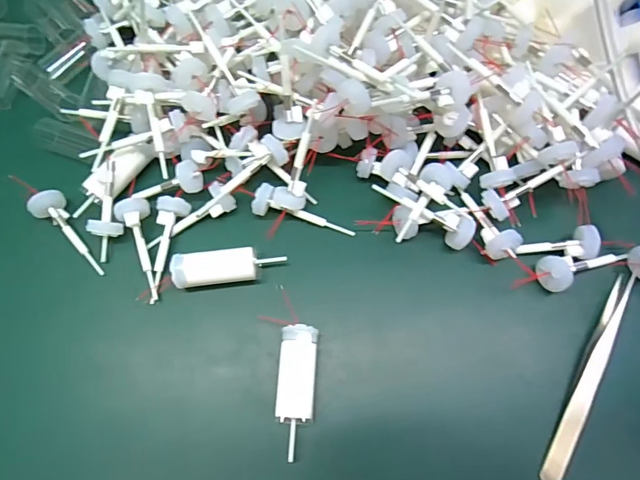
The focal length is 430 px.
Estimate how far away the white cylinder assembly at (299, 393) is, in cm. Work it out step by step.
Edges: (299, 323), (290, 463)
Actual size ~ 7.9 cm
Size in pixels = sqrt((299 - 290)**2 + (463 - 323)**2) = 140 px
Depth = focal length * actual size / size in pixels = 430 * 7.9 / 140 = 24.3 cm
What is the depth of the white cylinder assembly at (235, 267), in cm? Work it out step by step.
Edges: (169, 272), (287, 261)
Actual size ~ 7.3 cm
Size in pixels = sqrt((287 - 169)**2 + (272 - 261)**2) = 119 px
Depth = focal length * actual size / size in pixels = 430 * 7.3 / 119 = 26.4 cm
